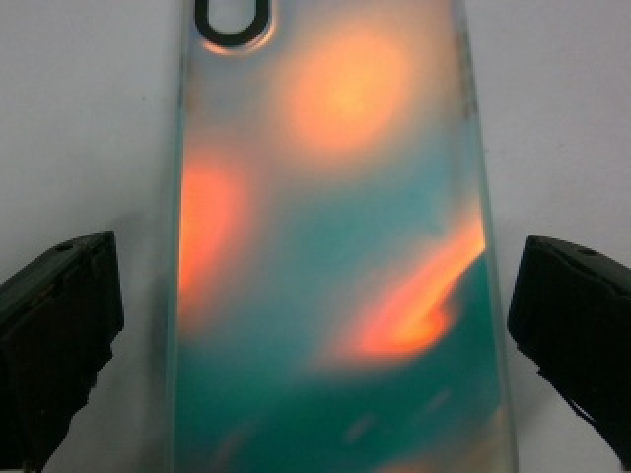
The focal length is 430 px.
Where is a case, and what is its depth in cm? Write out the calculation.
Position in the image: (332, 259)
Opposite edges: (162, 236), (490, 236)
Span in pixels = 490 - 162 = 328 px
True span: about 8.1 cm
Depth = focal length * true span / span in pixels = 430 * 8.1 / 328 = 10.6 cm
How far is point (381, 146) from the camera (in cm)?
10.9
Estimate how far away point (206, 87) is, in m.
0.114
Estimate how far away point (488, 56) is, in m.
0.115
